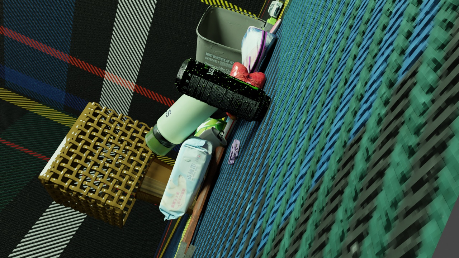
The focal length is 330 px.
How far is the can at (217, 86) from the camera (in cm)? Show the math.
Edges: (177, 72), (267, 111)
Real size across the view ≈ 14.5 cm
Size in pixels = √((267 − 177)² + (111 − 72)²) = 98 px
Depth = focal length × real size ÷ size in pixels = 330 × 14.5 ÷ 98 = 48.8 cm
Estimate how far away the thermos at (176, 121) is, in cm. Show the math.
Edges: (150, 150), (201, 101)
Real size across the view ≈ 15.7 cm
Size in pixels = √((201 − 150)² + (150 − 101)²) = 71 px
Depth = focal length × real size ÷ size in pixels = 330 × 15.7 ÷ 71 = 73.0 cm
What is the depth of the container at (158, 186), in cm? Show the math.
Edges: (141, 182), (195, 202)
Real size across the view ≈ 16.9 cm
Size in pixels = √((195 − 141)² + (202 − 182)²) = 58 px
Depth = focal length × real size ÷ size in pixels = 330 × 16.9 ÷ 58 = 96.2 cm
